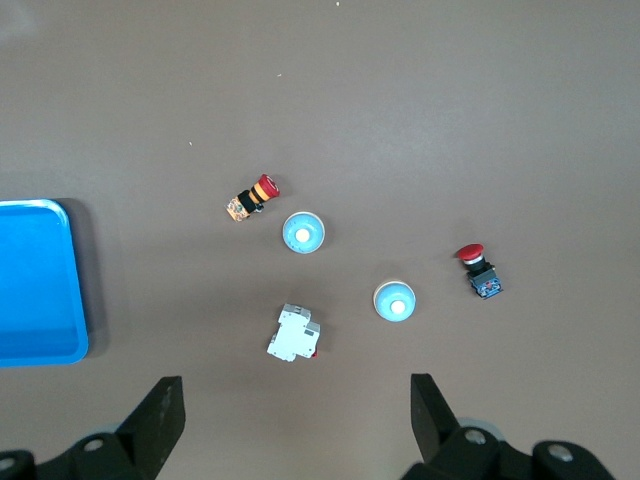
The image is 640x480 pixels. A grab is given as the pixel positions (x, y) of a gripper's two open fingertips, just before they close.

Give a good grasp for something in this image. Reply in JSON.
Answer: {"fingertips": [[459, 277], [494, 261]]}

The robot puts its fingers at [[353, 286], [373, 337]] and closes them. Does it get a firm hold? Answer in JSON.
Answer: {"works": false, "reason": "misses"}

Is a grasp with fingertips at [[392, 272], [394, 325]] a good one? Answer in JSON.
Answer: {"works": true}

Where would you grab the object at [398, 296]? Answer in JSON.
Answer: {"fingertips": [[369, 309], [418, 287]]}

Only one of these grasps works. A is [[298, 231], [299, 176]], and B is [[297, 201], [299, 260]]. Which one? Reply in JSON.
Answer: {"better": "B", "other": "finger_hits_object"}

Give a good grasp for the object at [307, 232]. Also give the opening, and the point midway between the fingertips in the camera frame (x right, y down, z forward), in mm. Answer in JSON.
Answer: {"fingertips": [[281, 217], [326, 245]], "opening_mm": 80, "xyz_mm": [-27, -15, 587]}

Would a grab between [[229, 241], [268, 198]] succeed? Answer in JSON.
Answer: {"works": false, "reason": "finger_hits_object"}

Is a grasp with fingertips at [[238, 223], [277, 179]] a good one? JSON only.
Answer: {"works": true}

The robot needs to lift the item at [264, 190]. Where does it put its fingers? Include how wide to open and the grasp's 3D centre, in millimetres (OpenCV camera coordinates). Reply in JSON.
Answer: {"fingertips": [[242, 184], [267, 214]], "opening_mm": 58, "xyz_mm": [-101, -63, 584]}

